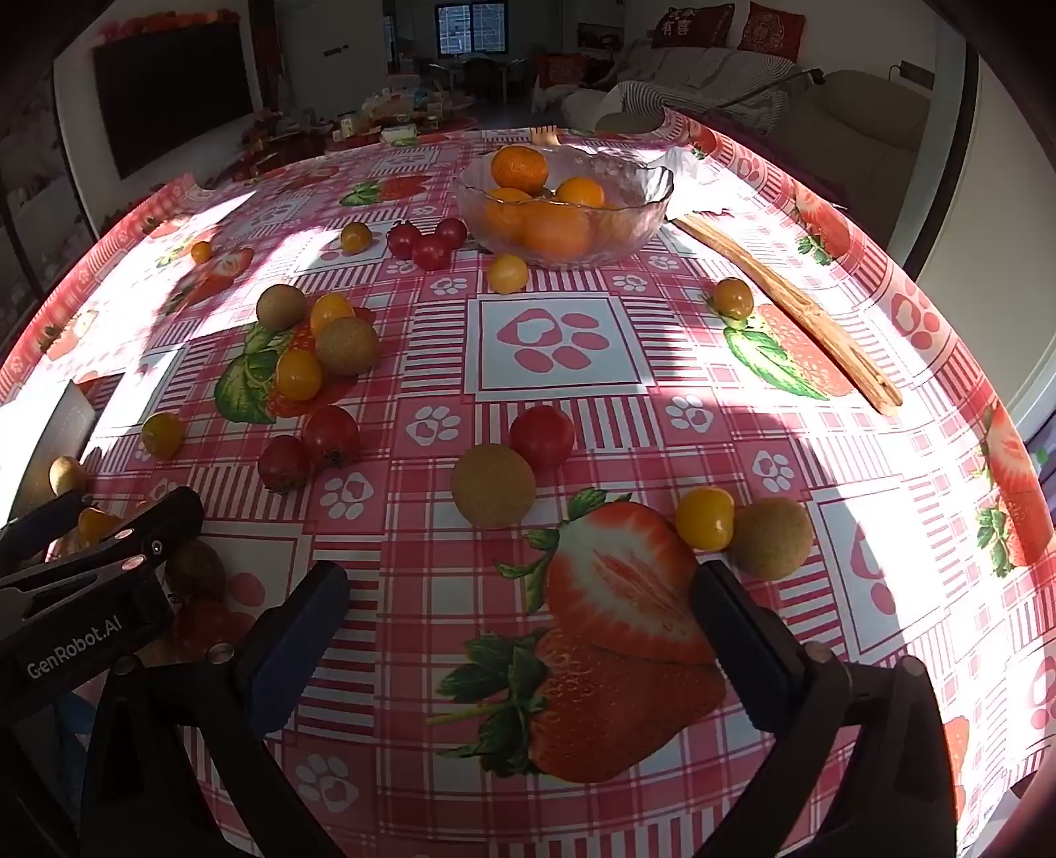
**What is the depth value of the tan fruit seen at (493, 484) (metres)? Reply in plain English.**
Maybe 0.11 meters.

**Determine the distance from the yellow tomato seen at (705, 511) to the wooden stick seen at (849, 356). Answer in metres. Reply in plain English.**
Close to 0.15 meters.

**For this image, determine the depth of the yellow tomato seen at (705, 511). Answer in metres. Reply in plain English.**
It's about 0.11 meters away.

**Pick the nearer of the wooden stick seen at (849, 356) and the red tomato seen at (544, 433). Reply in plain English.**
That would be the red tomato.

